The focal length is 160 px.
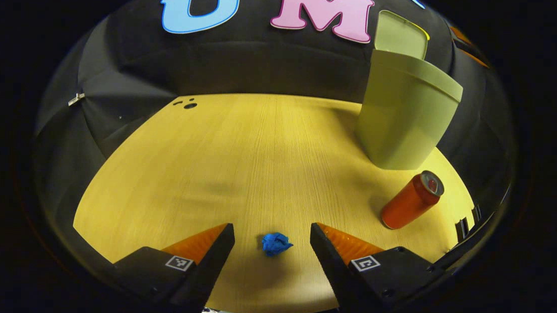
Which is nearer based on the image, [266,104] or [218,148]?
[218,148]

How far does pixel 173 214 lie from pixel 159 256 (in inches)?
7.70

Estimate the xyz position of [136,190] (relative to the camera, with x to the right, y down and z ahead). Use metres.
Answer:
(-0.301, 0.085, 0.235)

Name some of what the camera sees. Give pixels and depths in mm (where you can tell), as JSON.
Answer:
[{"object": "pale green bin", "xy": [403, 116], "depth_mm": 229}, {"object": "wooden desktop", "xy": [249, 156], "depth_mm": 345}, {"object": "small blue crumpled paper", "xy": [275, 244]}, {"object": "orange pop can", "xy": [411, 200]}]

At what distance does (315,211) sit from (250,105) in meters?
0.434

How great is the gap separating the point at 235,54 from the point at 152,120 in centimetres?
40.2

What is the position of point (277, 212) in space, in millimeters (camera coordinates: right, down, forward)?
(0, 104, 247)

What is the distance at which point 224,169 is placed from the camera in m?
0.307

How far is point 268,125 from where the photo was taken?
432 millimetres

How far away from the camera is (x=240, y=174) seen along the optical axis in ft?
0.998

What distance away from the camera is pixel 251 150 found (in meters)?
0.359

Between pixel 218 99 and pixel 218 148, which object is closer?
pixel 218 148

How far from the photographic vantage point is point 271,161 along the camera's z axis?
0.339m

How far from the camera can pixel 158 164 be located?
298mm

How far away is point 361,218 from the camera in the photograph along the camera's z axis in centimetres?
24.0

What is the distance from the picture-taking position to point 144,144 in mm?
345

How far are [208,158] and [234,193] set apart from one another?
0.385 ft

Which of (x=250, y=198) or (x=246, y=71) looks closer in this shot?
(x=250, y=198)
